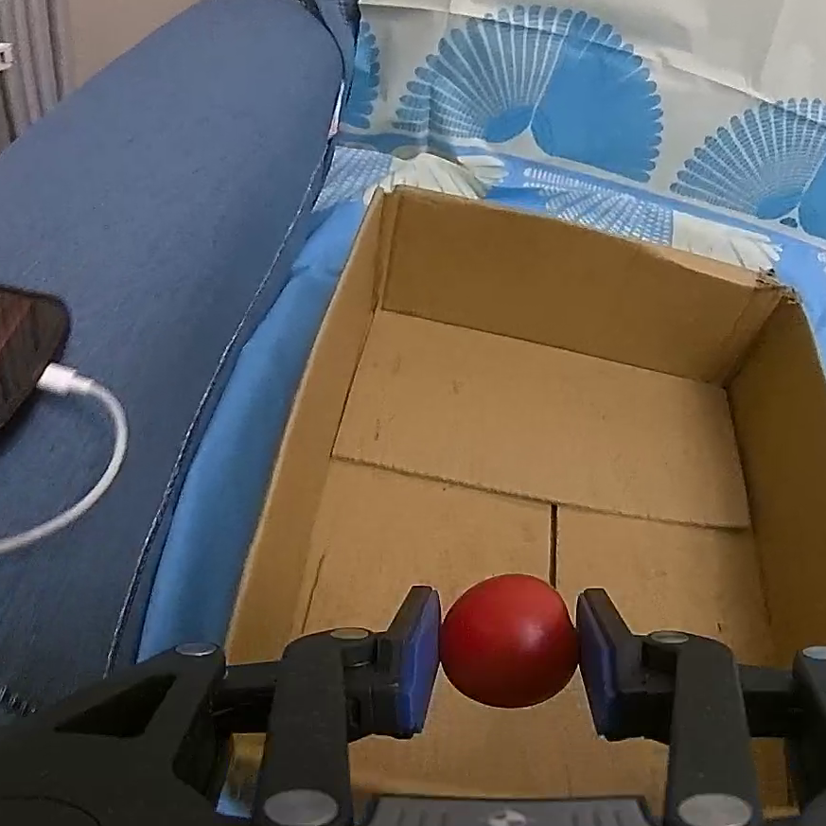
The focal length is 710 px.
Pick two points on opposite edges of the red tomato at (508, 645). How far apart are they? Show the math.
True size ≈ 2.8 cm
Opposite edges: (508, 574), (508, 707)
Apparent size = 707 - 574 = 133 px
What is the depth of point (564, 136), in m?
0.658
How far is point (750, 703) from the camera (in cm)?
9.5
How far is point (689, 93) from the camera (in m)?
0.622
